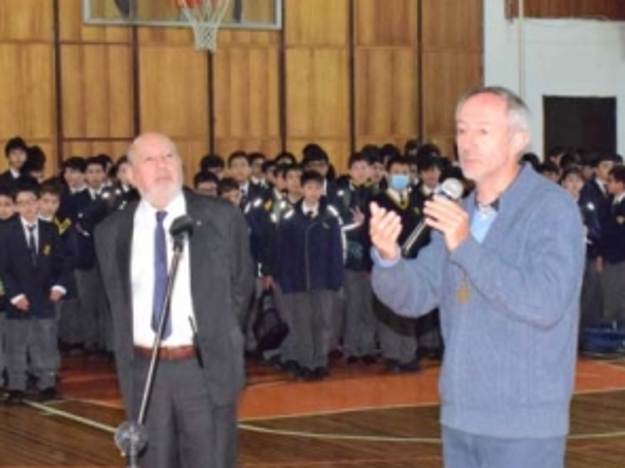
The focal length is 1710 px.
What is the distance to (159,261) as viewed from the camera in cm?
713

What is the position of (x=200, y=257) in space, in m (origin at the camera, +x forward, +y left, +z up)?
(7.13, 0.47, -0.10)

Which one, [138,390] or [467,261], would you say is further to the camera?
[138,390]

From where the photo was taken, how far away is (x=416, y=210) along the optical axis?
15590mm

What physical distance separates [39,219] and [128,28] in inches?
289

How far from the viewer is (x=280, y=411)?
1321 centimetres

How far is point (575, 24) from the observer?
23.8 metres

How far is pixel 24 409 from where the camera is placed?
13.4 meters

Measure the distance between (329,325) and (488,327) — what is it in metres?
10.4

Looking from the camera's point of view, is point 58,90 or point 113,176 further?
point 58,90

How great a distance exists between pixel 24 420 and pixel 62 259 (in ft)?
5.49

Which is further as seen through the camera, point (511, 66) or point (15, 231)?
point (511, 66)

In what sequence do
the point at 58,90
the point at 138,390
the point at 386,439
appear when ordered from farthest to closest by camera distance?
the point at 58,90
the point at 386,439
the point at 138,390

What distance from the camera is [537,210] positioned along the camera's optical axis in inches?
193

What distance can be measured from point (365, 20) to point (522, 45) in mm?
2211

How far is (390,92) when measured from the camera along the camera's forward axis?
22588mm

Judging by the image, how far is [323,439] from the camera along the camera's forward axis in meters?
11.9

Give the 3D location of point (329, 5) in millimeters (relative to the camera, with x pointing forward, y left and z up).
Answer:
(22231, -223, 2945)

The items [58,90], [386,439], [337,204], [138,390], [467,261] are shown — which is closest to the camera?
[467,261]

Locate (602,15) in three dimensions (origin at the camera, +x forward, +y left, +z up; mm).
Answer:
(24098, -4089, 3074)

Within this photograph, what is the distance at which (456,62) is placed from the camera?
2305 centimetres

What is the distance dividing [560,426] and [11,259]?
9287 mm

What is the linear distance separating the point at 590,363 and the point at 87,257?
15.8 feet
